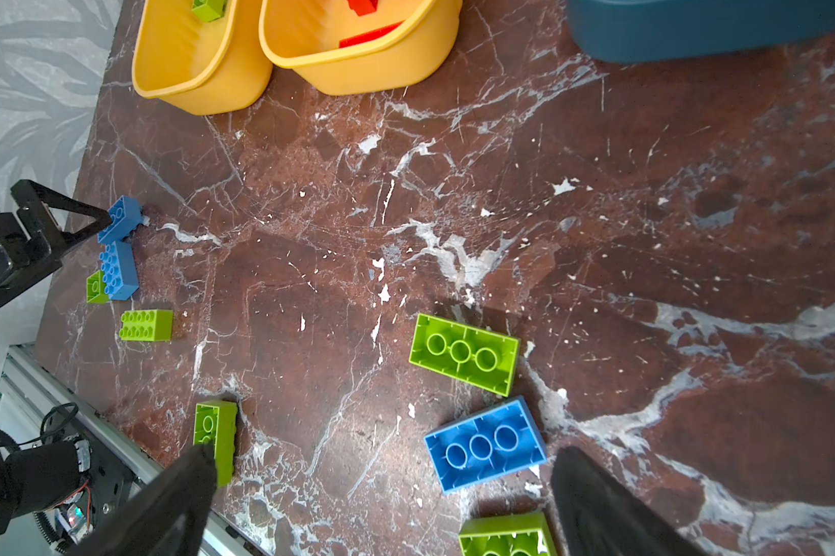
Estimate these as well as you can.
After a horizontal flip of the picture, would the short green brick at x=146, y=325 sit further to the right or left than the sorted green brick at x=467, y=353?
right
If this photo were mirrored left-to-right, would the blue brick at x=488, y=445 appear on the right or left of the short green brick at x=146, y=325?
left
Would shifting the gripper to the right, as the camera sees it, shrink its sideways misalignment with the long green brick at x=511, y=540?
yes
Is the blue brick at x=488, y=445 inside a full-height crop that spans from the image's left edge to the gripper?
no
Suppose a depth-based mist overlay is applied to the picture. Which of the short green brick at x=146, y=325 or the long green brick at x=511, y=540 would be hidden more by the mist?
the short green brick
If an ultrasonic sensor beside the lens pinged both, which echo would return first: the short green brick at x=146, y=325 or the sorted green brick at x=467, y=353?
the sorted green brick
